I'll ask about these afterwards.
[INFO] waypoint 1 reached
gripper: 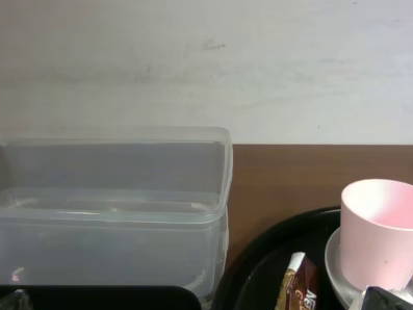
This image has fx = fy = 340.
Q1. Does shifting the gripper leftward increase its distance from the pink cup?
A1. Yes

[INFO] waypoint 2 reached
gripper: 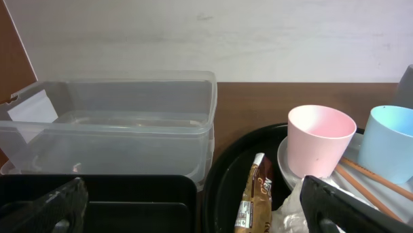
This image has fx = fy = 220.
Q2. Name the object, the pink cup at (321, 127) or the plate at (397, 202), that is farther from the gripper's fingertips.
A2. The plate

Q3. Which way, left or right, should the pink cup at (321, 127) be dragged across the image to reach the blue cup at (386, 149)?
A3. Right

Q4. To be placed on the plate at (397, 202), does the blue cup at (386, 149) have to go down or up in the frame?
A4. Down

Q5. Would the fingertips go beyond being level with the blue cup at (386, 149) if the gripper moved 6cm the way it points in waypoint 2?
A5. No

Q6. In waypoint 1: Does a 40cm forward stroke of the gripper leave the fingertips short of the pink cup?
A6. No

